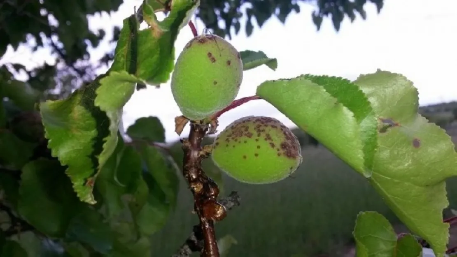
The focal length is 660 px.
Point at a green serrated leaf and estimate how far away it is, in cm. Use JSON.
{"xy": [80, 137], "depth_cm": 23.1}
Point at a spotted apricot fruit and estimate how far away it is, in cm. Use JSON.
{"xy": [257, 150], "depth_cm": 23.7}
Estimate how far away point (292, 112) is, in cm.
21.4
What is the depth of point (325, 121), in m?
0.21
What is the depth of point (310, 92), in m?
0.21
